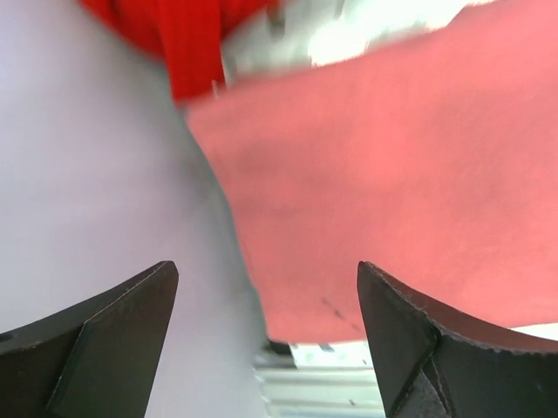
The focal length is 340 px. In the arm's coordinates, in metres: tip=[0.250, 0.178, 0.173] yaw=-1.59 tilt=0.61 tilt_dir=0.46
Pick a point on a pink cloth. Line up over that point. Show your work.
Pink cloth: pixel (405, 157)
Spot straight below the gripper: (323, 195)
Error right in the picture: about 0.058 m
Error up in the picture: about 0.033 m
Picture right, in the arm's axes = (cos(yaw), sin(yaw)) = (cos(-1.59), sin(-1.59)) = (-0.019, -1.000)
Picture up, in the arm's axes = (-sin(yaw), cos(yaw)) = (1.000, -0.019)
Move = error right * picture right + error up * picture up = 0.058 * (-0.019, -1.000) + 0.033 * (1.000, -0.019) = (0.032, -0.059) m
Target = tip + move = (0.250, 0.178) + (0.032, -0.059) = (0.282, 0.119) m
Distance to move = sqrt(0.032^2 + (-0.059)^2) = 0.067 m
Lined up before moving (within 0.02 m)? 0.067 >= 0.02, so no
